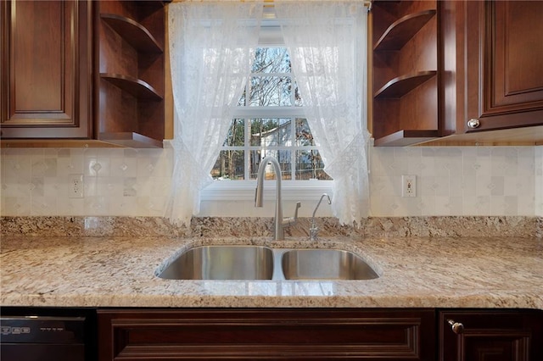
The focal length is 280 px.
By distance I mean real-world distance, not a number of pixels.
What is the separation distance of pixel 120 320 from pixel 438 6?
5.45 feet

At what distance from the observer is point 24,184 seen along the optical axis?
1502mm

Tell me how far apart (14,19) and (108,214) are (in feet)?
3.07

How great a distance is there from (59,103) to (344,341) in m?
1.36

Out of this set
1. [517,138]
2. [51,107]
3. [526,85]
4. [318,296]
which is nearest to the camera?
[318,296]

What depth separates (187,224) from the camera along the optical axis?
145cm

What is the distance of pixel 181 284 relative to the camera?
854mm

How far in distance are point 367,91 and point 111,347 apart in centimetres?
157

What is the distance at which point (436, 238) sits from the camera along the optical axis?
145cm

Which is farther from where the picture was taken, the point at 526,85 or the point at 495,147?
the point at 495,147

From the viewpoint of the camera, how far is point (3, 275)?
0.91 meters

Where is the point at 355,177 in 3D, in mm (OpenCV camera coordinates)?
(431, -15, 1432)

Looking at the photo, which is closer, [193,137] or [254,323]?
[254,323]

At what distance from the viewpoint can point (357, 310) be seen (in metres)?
0.79

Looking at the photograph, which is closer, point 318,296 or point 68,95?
point 318,296

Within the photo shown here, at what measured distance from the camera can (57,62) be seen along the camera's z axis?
3.67 feet

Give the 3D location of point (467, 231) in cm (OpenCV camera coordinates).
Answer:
(104, 27, 147)

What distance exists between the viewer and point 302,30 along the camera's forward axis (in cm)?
145

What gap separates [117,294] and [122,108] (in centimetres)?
97

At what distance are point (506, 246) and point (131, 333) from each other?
1.57m

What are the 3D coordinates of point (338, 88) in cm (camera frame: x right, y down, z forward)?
(34, -47, 142)

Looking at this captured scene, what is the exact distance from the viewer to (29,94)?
3.70ft

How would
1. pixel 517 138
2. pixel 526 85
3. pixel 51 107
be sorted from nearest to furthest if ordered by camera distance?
1. pixel 526 85
2. pixel 51 107
3. pixel 517 138
